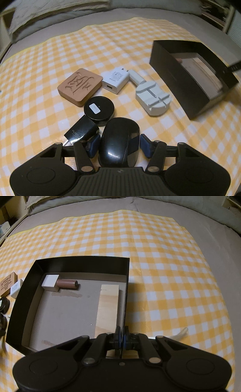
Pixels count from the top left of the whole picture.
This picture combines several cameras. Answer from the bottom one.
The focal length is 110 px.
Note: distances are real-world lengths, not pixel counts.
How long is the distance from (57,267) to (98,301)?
0.361 feet

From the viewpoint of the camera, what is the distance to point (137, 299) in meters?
0.208

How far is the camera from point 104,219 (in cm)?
33.4

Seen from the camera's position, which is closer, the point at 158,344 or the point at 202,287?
the point at 158,344

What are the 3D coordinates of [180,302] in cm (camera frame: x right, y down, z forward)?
(11.9, 0.4, 20.6)

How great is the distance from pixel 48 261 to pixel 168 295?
249mm

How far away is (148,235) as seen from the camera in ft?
0.954

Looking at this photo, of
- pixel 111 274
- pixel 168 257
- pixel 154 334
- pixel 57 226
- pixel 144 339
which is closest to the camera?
pixel 144 339

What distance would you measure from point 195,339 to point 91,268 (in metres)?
0.243

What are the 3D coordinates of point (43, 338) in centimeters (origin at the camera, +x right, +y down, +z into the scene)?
(-15.1, 7.3, 16.6)

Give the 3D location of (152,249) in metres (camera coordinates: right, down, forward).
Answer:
(0.079, -0.131, 0.264)

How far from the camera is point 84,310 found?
194mm

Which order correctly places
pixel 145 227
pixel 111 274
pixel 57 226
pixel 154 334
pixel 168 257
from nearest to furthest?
pixel 154 334 → pixel 111 274 → pixel 168 257 → pixel 145 227 → pixel 57 226

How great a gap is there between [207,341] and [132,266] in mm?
233

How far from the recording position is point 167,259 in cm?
25.3

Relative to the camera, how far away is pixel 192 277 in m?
0.235

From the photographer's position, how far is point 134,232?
0.293m

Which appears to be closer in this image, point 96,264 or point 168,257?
point 96,264

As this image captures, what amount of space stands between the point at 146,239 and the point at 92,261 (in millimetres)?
189

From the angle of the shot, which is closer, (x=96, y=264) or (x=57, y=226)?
(x=96, y=264)

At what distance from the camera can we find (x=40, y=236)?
12.36 inches

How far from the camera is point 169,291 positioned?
0.215m

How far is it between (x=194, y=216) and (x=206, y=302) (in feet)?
2.061
